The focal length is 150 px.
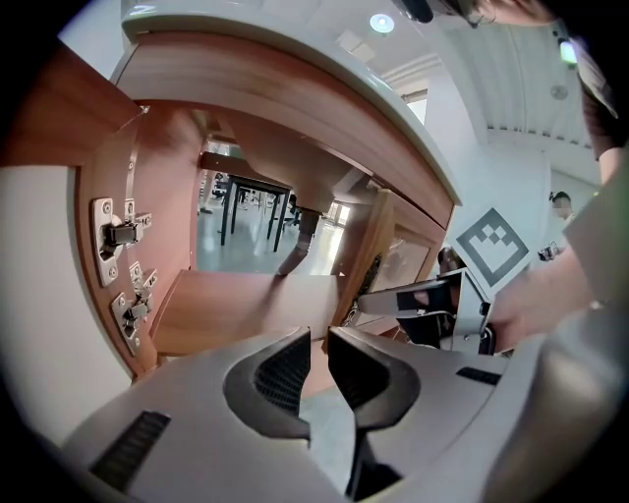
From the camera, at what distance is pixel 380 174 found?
154mm

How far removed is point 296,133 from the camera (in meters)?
0.10

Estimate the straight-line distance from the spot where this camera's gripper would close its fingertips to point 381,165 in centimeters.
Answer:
17.3

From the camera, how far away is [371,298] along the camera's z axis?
0.17 meters

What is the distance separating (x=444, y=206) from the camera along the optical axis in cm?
26.8

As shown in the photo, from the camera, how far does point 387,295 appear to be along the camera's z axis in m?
0.15

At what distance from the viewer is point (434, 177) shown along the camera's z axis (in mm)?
211

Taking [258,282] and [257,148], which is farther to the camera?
[258,282]

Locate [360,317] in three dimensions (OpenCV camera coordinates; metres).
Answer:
(0.081, 0.123, 0.259)

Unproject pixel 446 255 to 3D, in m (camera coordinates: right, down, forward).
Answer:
(0.153, 0.004, 0.142)

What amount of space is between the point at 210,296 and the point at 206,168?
0.35 metres

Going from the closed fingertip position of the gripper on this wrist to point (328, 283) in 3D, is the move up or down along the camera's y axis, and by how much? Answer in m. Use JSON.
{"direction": "down", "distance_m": 0.044}

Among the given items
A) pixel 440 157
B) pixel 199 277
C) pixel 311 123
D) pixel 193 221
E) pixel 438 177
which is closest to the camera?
pixel 311 123

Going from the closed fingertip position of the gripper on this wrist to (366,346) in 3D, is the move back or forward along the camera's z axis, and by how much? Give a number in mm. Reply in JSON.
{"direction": "back", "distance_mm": 35}

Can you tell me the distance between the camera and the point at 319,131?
0.11 meters

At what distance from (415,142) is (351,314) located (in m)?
0.27

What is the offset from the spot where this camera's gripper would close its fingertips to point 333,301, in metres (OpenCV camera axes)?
(0.036, 0.074, 0.264)

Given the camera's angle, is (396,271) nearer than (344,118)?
No

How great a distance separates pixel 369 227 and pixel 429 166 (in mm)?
167

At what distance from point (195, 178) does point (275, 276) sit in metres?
0.34

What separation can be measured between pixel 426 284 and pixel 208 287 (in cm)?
37.1

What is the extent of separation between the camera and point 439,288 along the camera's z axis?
11.8 centimetres

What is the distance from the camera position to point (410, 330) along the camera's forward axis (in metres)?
0.15

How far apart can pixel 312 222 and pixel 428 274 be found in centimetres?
33.5

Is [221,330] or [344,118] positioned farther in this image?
[221,330]

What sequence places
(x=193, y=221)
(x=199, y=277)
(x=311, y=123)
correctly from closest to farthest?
1. (x=311, y=123)
2. (x=199, y=277)
3. (x=193, y=221)

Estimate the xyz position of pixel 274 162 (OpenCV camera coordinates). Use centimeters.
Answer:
(-6.5, -13.9, 20.5)
